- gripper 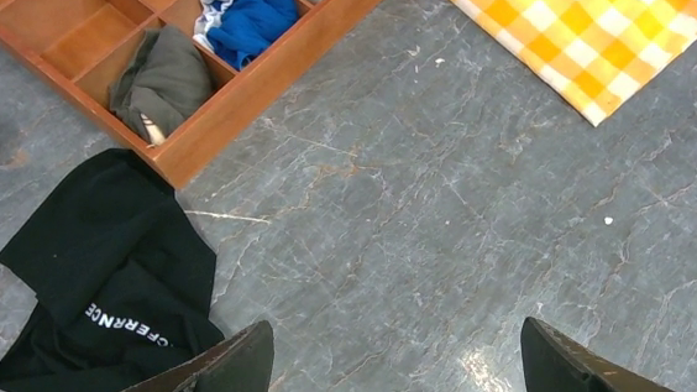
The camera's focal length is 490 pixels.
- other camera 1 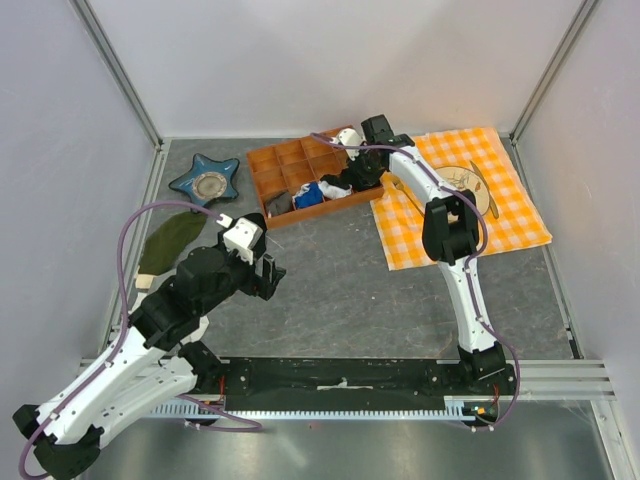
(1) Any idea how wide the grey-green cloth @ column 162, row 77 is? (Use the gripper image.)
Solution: 7.6 cm
